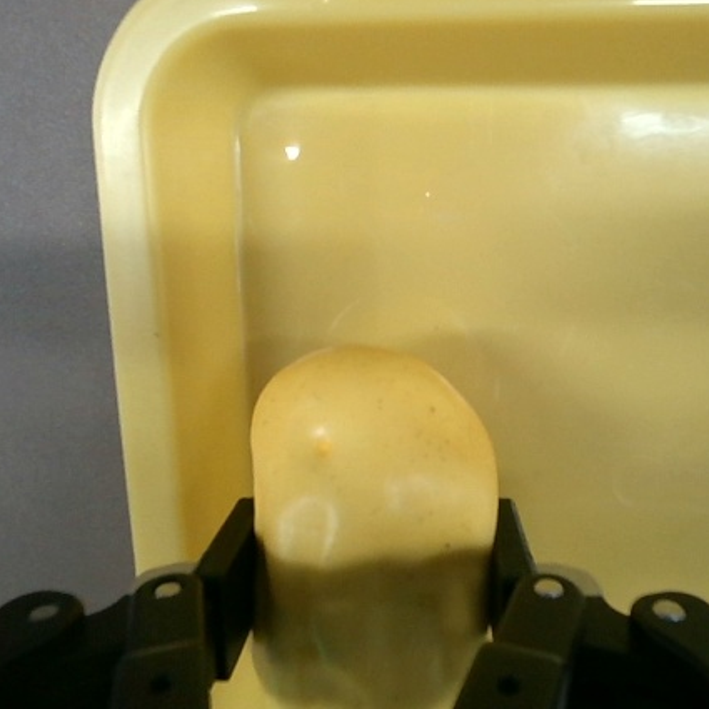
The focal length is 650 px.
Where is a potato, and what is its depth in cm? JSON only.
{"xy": [371, 511], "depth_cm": 12.1}
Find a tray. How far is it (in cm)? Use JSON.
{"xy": [579, 159], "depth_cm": 17.5}
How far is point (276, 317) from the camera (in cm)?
19.1
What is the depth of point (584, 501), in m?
0.191
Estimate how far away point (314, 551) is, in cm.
12.2
